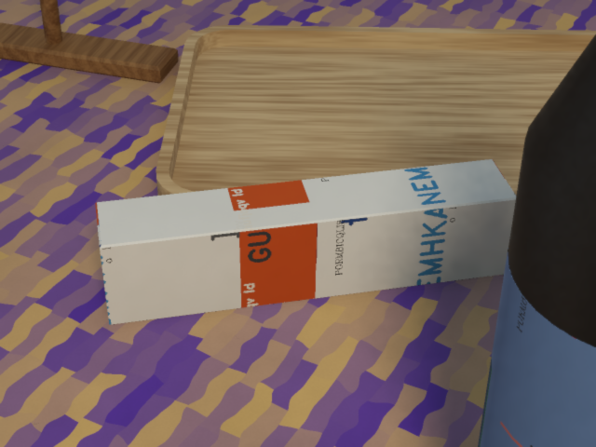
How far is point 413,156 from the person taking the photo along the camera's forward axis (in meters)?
0.614

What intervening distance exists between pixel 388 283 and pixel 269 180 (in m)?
0.107

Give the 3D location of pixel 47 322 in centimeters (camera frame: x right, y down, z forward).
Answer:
(-11.5, 4.6, 50.3)

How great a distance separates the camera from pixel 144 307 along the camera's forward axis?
0.499m

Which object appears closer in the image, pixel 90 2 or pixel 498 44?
pixel 498 44

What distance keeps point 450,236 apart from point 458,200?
0.018 metres

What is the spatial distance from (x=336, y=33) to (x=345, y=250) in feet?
0.827

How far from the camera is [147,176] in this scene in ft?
1.974

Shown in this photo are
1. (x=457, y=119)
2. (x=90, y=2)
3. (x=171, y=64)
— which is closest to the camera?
(x=457, y=119)

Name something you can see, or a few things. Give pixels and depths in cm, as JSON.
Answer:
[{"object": "box", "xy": [303, 239], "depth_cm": 49.5}]

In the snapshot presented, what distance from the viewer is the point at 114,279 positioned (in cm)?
48.6

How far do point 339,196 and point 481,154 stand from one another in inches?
5.57

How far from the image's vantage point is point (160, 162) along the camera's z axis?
0.586 metres

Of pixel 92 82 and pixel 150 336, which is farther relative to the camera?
pixel 92 82

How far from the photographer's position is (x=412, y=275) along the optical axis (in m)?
0.521

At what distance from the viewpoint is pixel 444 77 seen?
689 millimetres

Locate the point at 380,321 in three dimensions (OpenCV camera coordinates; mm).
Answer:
(38, 46, 505)

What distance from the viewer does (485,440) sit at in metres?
0.332
